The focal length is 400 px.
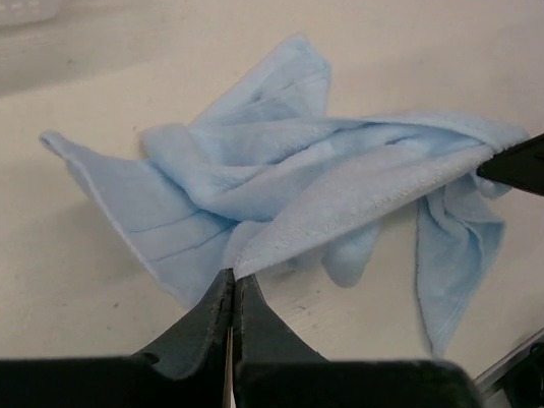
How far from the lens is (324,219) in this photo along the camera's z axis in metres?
0.18

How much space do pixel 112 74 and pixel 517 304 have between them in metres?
0.43

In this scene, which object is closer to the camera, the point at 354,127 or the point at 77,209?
the point at 77,209

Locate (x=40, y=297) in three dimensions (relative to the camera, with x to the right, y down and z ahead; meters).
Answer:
(-0.154, 0.062, 0.255)

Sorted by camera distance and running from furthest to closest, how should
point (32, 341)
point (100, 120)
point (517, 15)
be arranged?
point (517, 15) → point (100, 120) → point (32, 341)

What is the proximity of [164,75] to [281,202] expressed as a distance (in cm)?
15.1

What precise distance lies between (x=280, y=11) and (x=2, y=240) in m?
0.30

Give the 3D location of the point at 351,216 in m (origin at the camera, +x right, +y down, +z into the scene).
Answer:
(0.036, 0.006, 0.184)

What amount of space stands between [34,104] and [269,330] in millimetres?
278

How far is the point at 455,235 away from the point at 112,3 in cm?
36.2

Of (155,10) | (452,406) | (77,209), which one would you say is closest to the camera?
(452,406)

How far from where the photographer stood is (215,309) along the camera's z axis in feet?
0.34

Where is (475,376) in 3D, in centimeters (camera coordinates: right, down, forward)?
(18.3, 15.6, 35.6)

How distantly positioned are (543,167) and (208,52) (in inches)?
10.47

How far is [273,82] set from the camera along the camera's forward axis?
1.168 ft

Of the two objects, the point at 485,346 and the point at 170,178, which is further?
the point at 485,346

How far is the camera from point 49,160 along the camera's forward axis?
0.28m

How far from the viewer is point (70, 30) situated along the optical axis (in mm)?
305

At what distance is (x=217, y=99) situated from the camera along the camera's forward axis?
0.33 m

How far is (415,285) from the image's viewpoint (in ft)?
1.17

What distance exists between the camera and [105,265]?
0.896ft

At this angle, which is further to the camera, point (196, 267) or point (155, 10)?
point (155, 10)

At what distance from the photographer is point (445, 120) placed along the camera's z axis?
10.86 inches
